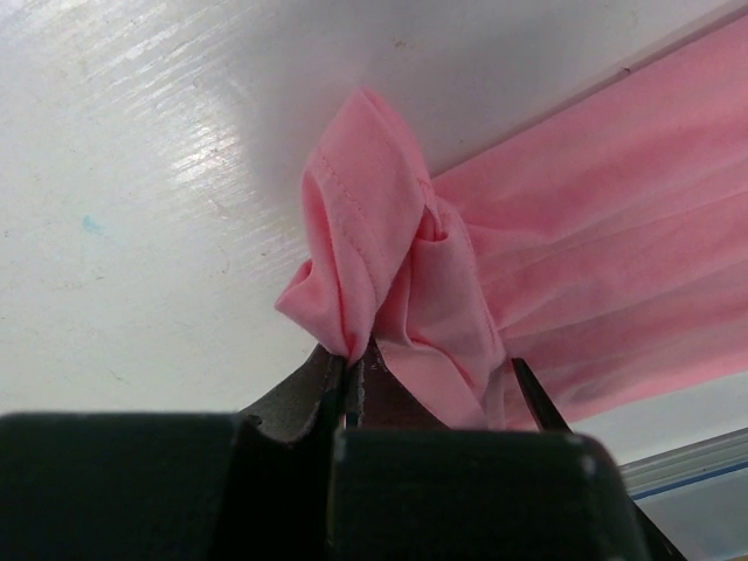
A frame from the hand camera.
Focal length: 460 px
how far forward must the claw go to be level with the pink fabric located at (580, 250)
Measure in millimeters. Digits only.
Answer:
33
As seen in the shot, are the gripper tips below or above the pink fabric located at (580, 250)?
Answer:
below
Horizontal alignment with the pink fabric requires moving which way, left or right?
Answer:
right
